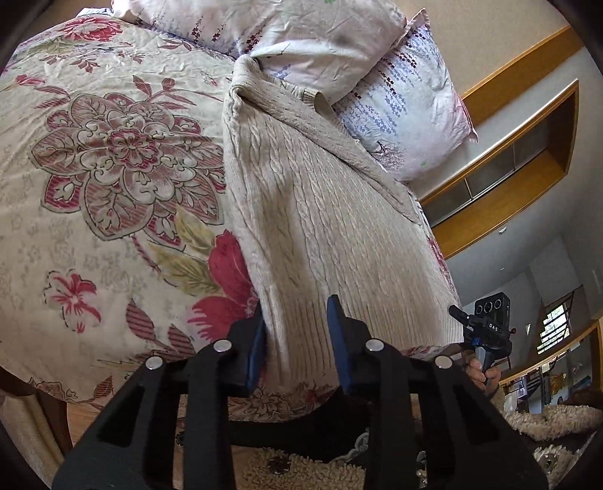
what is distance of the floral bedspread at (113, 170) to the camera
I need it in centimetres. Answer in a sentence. That's 9.2 centimetres.
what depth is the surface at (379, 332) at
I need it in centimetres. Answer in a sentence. The surface at (379, 332) sits about 18.1 centimetres away.
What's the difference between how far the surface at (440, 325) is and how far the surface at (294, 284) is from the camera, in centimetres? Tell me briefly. By about 16.1 centimetres.
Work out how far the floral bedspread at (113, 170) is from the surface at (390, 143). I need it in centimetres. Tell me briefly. Approximately 59.8 centimetres.
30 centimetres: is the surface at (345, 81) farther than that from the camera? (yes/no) Yes.
